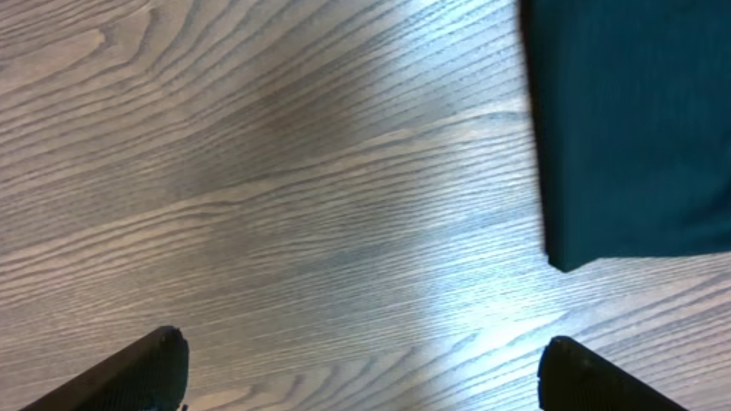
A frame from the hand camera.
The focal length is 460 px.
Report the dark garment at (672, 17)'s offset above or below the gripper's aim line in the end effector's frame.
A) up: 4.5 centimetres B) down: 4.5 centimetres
A
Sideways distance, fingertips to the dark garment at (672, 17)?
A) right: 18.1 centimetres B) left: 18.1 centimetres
A
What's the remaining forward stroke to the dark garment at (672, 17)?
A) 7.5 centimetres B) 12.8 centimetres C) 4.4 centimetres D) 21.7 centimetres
D
